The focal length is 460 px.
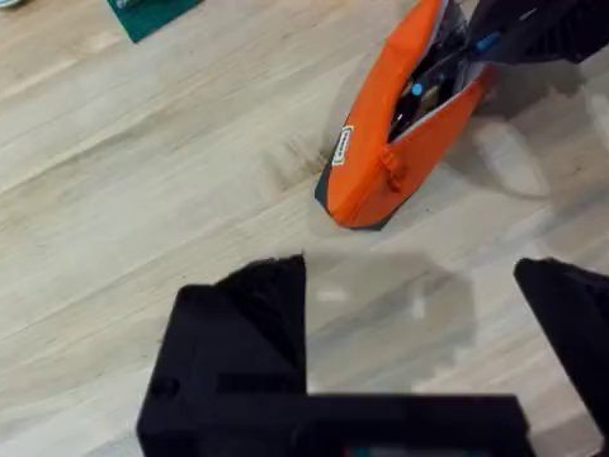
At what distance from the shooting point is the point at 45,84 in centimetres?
49.5

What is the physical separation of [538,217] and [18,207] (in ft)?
1.736

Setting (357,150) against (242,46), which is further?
(242,46)

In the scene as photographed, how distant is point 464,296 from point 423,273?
4.6cm

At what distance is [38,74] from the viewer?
496 millimetres

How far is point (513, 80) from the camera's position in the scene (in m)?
0.474

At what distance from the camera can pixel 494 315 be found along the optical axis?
447mm

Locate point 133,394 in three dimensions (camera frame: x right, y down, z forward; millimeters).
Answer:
(-167, 163, 453)

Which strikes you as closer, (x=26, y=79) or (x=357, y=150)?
(x=357, y=150)

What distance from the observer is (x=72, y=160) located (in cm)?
48.4

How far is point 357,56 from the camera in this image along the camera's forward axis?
0.484 meters

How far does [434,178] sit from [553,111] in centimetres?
14.0

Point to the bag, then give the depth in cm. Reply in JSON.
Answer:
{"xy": [392, 145], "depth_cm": 38.3}

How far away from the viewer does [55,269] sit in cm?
47.1

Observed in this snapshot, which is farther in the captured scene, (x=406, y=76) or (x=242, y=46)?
(x=242, y=46)

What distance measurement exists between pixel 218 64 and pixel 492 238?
333mm

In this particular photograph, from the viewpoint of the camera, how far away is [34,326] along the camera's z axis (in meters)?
0.465

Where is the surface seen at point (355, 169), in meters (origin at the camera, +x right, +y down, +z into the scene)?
(0.045, -0.051, 0.404)
